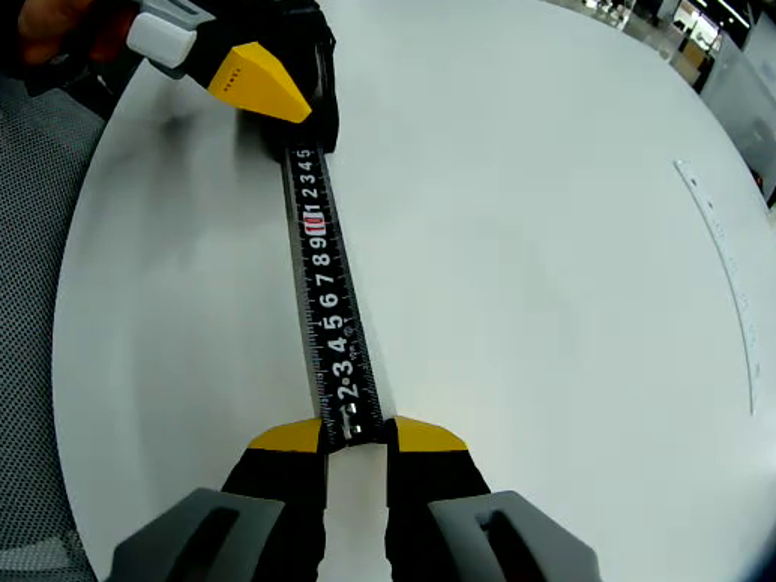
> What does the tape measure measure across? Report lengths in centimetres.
I'd say 2.3 cm.
